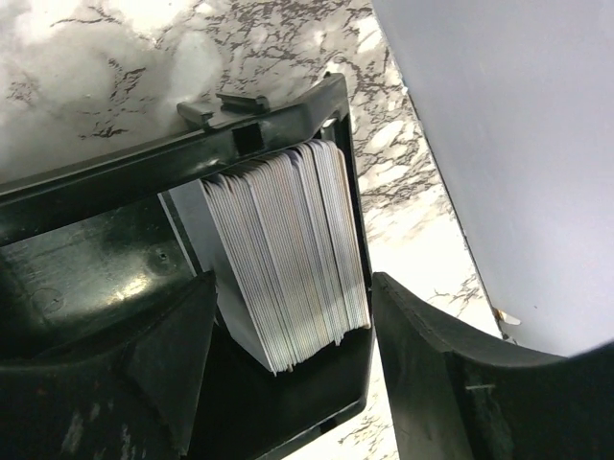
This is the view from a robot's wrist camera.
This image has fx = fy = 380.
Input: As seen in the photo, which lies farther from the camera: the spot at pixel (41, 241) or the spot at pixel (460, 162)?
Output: the spot at pixel (460, 162)
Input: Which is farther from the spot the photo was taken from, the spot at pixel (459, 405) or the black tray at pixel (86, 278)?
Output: the black tray at pixel (86, 278)
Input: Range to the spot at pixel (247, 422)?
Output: approximately 0.143m
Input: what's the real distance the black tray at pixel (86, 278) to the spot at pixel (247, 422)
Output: approximately 0.091m
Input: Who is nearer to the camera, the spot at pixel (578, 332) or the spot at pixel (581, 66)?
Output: the spot at pixel (581, 66)
